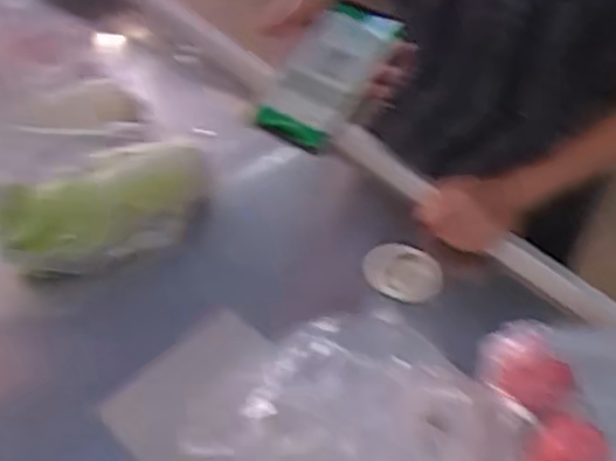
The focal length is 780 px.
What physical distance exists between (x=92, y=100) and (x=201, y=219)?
21.9cm

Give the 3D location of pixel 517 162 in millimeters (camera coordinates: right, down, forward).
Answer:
(226, -73, 841)

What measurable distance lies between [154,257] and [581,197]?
48.1 cm

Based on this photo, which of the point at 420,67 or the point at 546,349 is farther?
the point at 420,67

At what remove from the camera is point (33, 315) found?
0.88m

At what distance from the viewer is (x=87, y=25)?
1.12 meters

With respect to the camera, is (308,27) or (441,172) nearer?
(308,27)

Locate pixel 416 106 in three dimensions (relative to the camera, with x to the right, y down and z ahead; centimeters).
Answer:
(11.9, -13.5, 85.5)

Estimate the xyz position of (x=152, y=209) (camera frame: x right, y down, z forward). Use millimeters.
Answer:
(-169, -23, 851)

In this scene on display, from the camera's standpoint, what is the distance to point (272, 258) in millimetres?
886

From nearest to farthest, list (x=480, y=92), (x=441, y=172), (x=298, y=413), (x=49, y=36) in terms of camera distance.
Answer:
(x=298, y=413) < (x=480, y=92) < (x=441, y=172) < (x=49, y=36)

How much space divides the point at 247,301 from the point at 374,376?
286mm

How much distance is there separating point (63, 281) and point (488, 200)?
1.539 feet

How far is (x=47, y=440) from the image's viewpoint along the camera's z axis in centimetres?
75.2

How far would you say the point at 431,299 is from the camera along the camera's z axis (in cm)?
82.5

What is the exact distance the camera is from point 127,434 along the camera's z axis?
70.6 centimetres

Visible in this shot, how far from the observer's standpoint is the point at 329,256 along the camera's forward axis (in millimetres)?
887

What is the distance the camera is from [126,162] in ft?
2.85

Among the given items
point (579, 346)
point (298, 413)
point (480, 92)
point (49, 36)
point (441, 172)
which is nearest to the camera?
point (298, 413)

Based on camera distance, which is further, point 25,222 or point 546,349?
point 25,222

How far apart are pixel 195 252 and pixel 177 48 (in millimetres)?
430

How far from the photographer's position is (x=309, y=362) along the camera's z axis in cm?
63.1

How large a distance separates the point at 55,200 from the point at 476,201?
1.470ft
